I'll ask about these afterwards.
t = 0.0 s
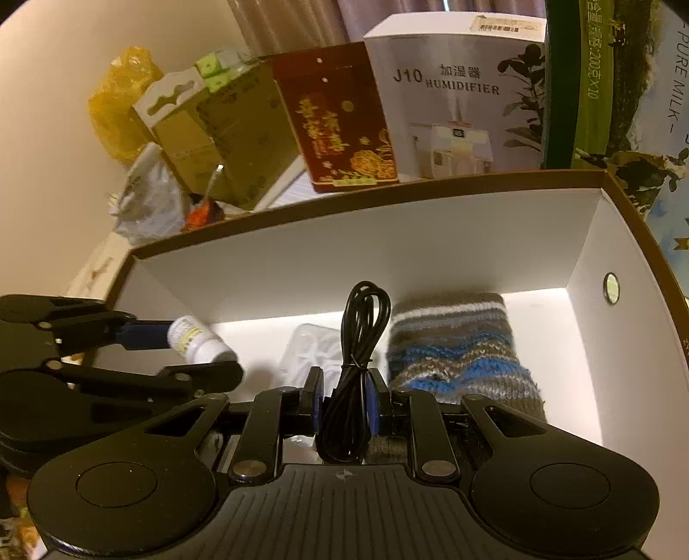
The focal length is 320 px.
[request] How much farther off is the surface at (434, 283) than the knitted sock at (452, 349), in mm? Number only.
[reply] 37
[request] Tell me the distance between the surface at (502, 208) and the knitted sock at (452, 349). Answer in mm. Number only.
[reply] 90
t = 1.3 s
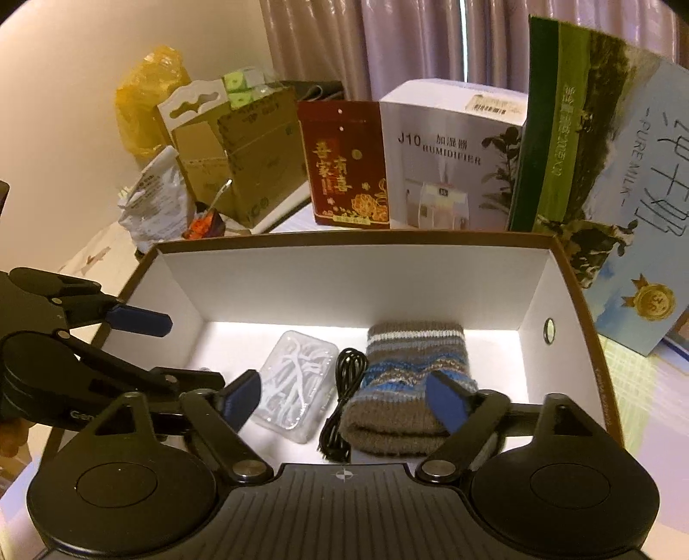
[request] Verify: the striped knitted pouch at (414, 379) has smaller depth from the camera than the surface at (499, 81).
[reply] yes
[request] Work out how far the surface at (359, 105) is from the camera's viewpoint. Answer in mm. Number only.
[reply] 290
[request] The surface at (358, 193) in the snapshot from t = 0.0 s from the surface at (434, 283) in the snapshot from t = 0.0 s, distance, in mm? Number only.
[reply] 94
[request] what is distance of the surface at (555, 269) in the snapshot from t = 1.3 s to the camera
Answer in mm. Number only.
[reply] 196
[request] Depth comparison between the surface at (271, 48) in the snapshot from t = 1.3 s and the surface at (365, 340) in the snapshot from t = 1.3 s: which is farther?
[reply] surface at (271, 48) in the snapshot from t = 1.3 s
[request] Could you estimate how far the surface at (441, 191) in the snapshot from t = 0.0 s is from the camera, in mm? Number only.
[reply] 161
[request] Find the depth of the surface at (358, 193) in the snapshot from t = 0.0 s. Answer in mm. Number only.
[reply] 168
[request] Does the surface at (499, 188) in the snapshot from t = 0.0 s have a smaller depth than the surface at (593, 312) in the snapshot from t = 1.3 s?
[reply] yes
